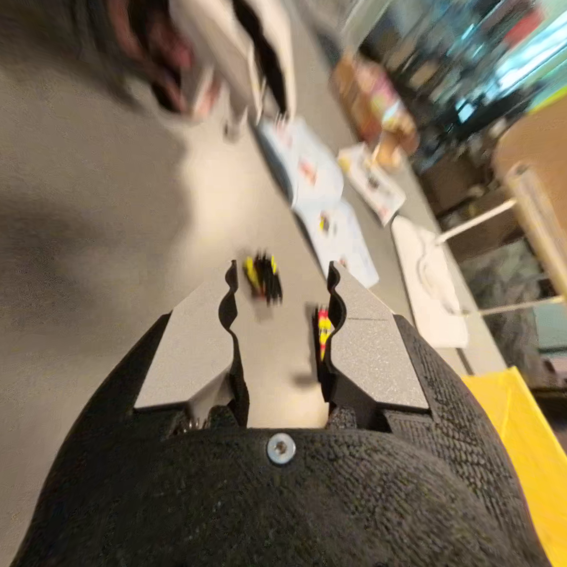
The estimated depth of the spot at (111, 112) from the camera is 20.7 cm.
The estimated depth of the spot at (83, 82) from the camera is 20.1 cm.
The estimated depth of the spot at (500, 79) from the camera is 372.8 cm.
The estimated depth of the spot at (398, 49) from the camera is 287.4 cm.
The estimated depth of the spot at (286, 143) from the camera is 30.5 cm.
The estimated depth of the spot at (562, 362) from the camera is 288.6 cm.
